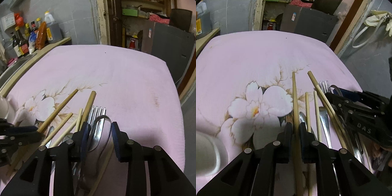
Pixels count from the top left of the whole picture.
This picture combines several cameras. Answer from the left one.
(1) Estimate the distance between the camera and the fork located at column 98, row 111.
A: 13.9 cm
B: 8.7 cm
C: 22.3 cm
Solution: A
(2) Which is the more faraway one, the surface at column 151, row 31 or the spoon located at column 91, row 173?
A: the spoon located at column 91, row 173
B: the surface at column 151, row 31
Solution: B
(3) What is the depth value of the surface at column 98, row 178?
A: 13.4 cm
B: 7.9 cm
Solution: B
